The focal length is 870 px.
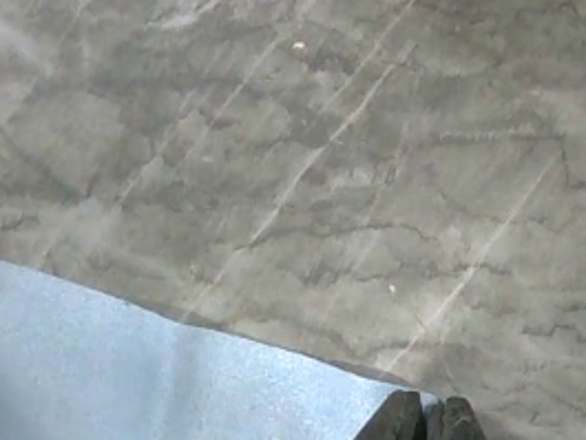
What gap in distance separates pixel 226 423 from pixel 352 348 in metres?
0.028

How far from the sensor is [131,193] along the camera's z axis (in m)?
0.170

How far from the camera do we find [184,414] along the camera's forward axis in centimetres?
16.4

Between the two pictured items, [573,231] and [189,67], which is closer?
[573,231]

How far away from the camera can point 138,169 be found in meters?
0.170

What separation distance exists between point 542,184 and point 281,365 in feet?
0.186

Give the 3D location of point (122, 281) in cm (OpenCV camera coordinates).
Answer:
(-3.1, 1.2, 17.0)

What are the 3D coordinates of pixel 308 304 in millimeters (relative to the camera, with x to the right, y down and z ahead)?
(3, 15, 158)

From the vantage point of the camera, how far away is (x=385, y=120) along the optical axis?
15.5 centimetres

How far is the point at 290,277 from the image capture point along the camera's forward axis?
0.523 feet

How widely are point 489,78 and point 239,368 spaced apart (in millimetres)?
68

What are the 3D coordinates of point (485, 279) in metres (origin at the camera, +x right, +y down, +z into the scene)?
(0.033, 0.010, 0.148)

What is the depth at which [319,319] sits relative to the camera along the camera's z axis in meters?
0.157

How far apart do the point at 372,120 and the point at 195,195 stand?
3.5 centimetres

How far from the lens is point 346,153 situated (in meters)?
0.157

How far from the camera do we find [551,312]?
14.4 cm

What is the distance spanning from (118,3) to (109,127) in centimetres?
2.3

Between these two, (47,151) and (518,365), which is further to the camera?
(47,151)

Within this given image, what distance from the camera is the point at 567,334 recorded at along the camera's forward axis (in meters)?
0.143

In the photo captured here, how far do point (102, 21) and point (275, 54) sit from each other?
0.111ft
